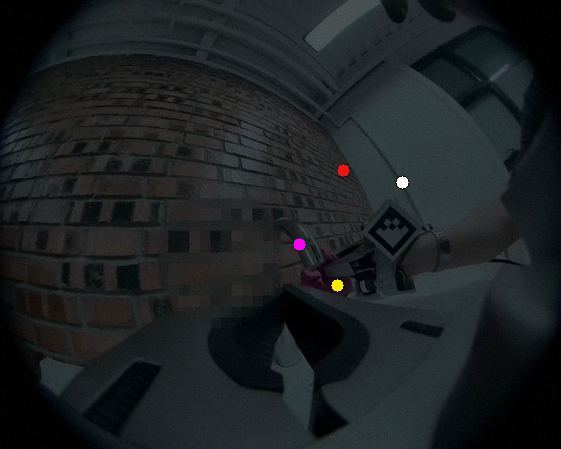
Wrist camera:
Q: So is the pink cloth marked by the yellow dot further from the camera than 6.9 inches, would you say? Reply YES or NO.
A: YES
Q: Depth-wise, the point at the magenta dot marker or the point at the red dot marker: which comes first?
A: Should be the point at the magenta dot marker.
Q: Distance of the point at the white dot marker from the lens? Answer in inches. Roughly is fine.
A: The depth is 39 inches.
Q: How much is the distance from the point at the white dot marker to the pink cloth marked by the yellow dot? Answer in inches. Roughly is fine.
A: The distance is about 54 inches.
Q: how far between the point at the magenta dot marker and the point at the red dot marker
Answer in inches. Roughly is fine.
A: Somewhere around 47 inches.
